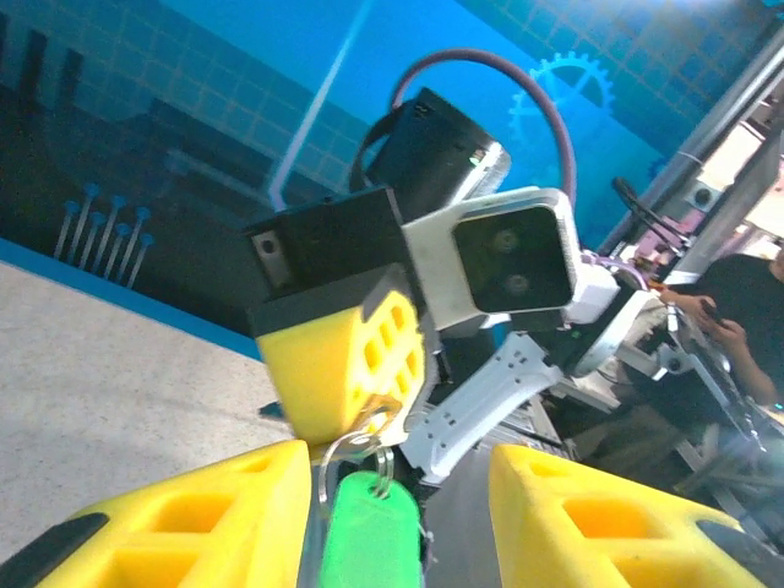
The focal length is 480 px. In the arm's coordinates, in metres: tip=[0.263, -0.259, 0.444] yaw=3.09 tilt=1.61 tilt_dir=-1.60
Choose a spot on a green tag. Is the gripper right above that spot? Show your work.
Green tag: pixel (363, 534)
Spot straight below the gripper: (327, 561)
Offset right in the picture ≈ 0.008 m
Offset up in the picture ≈ 0.008 m
Picture right, in the arm's axes = (cos(yaw), sin(yaw)) = (cos(3.09), sin(3.09)) = (-0.999, 0.052)
Picture up, in the arm's axes = (-sin(yaw), cos(yaw)) = (-0.052, -0.999)
Move = offset right × picture right + offset up × picture up = 0.008 × (-0.999, 0.052) + 0.008 × (-0.052, -0.999) = (-0.008, -0.008) m
Goal = tip + move = (0.263, -0.259) + (-0.008, -0.008) = (0.255, -0.267) m
Length of the move = √((-0.008)² + (-0.008)²) = 0.011 m
Lined up (within 0.02 m)? 0.011 < 0.02, so yes
